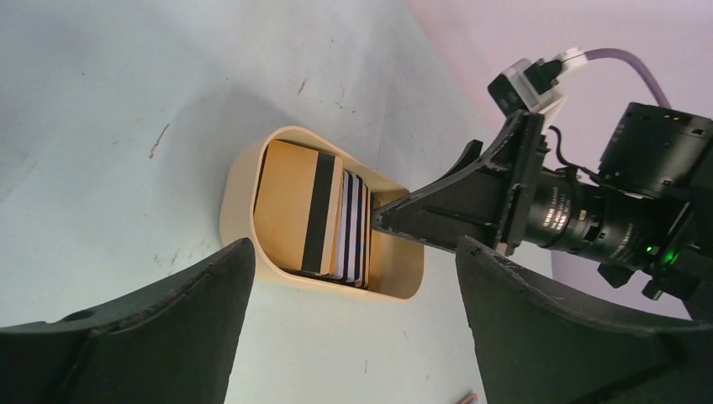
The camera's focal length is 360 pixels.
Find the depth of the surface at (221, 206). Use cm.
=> 23.7 cm.
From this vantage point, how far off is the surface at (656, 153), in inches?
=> 9.4 in.
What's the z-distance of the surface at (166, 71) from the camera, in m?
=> 0.226 m.
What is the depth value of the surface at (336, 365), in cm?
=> 28.8 cm.
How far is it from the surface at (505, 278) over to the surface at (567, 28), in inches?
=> 20.9 in.
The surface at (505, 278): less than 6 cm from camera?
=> No.
